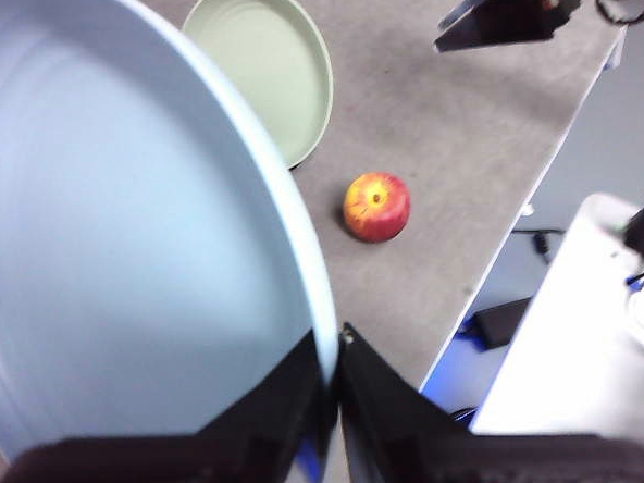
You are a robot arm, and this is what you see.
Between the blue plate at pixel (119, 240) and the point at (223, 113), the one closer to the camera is the point at (223, 113).
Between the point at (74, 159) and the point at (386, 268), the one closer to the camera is the point at (74, 159).
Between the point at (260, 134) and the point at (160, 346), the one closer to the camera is the point at (260, 134).
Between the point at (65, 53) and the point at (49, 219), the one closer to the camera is the point at (65, 53).
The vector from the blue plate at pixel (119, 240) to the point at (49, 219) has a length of 0.037 m.
